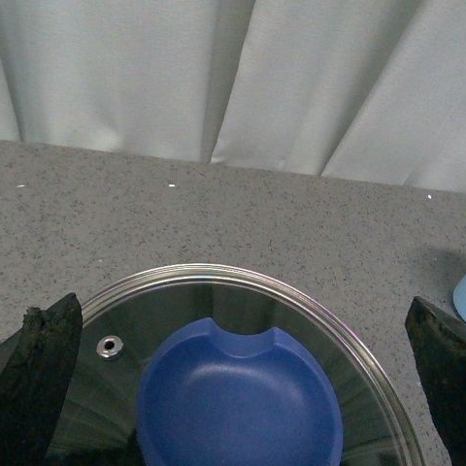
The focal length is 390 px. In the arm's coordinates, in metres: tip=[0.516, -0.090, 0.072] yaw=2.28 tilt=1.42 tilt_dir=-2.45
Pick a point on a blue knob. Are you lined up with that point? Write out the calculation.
Blue knob: at (238, 407)
Where the gripper would land if lowered vertically: (227, 362)
Offset right in the picture ≈ 0.003 m
Offset up in the picture ≈ -0.012 m
Picture right, in the arm's axes = (cos(yaw), sin(yaw)) = (cos(2.28), sin(2.28)) = (-0.651, 0.759)
Picture up, in the arm's axes = (-sin(yaw), cos(yaw)) = (-0.759, -0.651)
Move = offset right × picture right + offset up × picture up = 0.003 × (-0.651, 0.759) + (-0.012) × (-0.759, -0.651) = (0.007, 0.010) m
New position = tip + move = (0.516, -0.090) + (0.007, 0.010) = (0.523, -0.080) m
Length of the move = √(0.007² + 0.010²) = 0.012 m
Lined up (within 0.02 m)? 0.012 < 0.02, so yes
